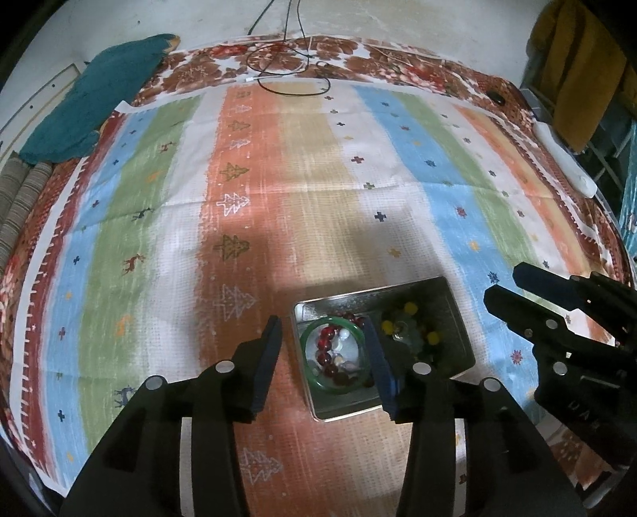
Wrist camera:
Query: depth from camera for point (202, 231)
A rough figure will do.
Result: 11 inches
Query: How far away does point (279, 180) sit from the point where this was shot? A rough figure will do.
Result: 13 inches
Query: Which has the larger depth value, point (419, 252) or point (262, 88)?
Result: Point (262, 88)
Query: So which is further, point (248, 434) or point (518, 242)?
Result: Point (518, 242)
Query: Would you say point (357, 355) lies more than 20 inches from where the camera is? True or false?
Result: False
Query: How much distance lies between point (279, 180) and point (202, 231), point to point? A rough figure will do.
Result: 5 inches
